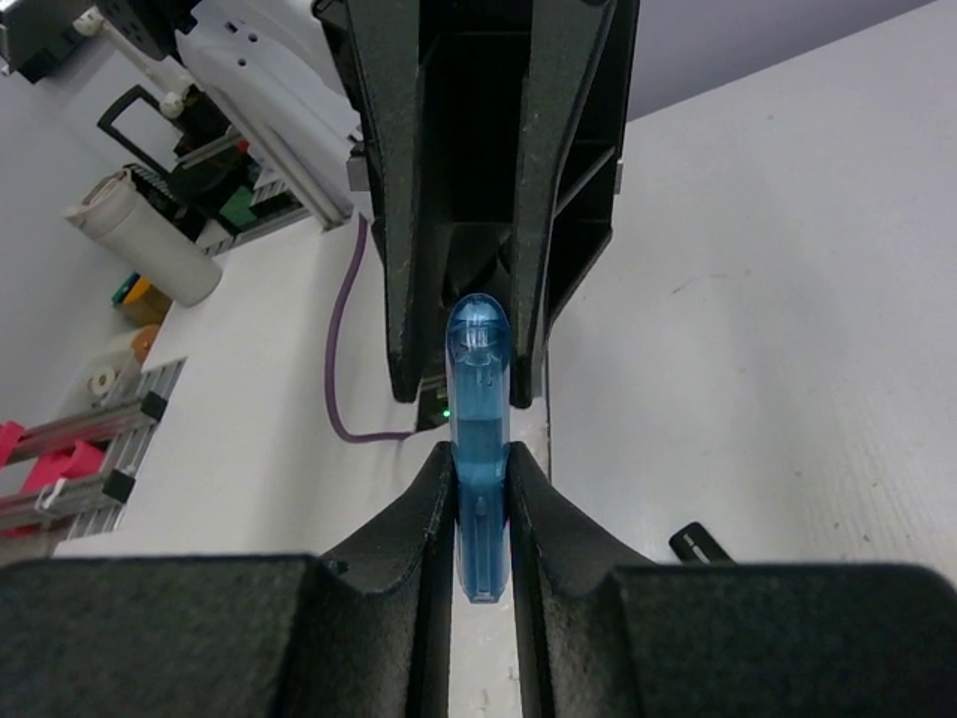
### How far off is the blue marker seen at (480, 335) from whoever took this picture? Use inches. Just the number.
4.7

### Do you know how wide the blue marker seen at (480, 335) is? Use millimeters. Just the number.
12

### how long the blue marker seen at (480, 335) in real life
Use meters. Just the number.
0.067

